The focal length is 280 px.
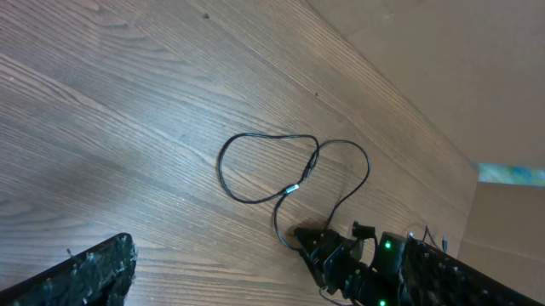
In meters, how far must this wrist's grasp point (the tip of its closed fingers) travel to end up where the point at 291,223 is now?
0.488

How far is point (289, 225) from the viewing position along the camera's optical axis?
0.565 metres

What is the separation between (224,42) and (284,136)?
0.206 m

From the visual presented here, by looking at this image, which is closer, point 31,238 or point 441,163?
point 31,238

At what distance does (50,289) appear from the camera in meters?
0.060

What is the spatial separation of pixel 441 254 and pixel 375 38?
61.3 centimetres

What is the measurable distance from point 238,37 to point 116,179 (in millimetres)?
312

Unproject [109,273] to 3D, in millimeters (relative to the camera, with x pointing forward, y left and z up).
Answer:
(79, 47, -35)

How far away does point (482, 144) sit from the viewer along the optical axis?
803 millimetres

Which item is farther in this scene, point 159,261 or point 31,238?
point 159,261

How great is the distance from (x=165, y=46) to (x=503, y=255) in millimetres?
1056

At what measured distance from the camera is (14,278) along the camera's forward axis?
353 mm

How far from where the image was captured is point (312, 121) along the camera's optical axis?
0.587 metres

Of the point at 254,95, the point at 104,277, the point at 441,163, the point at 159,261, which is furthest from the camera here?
the point at 441,163

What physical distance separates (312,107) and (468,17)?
309 millimetres

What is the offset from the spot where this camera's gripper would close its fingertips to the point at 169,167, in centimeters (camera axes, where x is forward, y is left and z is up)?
(34.9, 16.7, 1.0)

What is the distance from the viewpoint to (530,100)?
579mm

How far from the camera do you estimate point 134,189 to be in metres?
0.421

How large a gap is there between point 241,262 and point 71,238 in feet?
0.889

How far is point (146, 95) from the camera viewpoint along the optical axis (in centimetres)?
42.5

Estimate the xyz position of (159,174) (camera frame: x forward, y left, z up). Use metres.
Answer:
(0.437, 0.180, -0.034)

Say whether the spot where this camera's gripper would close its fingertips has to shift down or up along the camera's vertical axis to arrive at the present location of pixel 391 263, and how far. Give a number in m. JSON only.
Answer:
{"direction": "down", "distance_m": 0.133}

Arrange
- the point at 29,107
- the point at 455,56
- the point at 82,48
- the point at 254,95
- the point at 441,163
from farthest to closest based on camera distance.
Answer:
1. the point at 441,163
2. the point at 455,56
3. the point at 254,95
4. the point at 82,48
5. the point at 29,107

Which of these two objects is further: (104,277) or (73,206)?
(73,206)

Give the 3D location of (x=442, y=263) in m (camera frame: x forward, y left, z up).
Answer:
(0.075, -0.046, -0.030)

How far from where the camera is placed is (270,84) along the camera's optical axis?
0.533 metres

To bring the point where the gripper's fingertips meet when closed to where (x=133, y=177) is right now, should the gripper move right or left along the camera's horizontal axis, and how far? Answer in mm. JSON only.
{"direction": "left", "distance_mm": 212}
